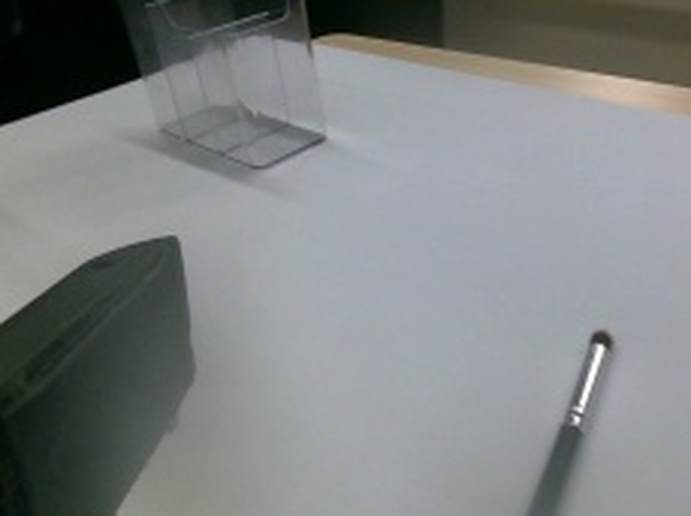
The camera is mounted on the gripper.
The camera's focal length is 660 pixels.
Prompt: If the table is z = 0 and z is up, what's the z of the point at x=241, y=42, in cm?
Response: 8.0 cm

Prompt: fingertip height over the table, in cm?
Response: 11.1 cm

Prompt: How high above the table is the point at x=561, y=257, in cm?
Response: 0.0 cm

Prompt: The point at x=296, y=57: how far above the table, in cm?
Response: 6.1 cm

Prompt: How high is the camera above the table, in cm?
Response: 17.4 cm

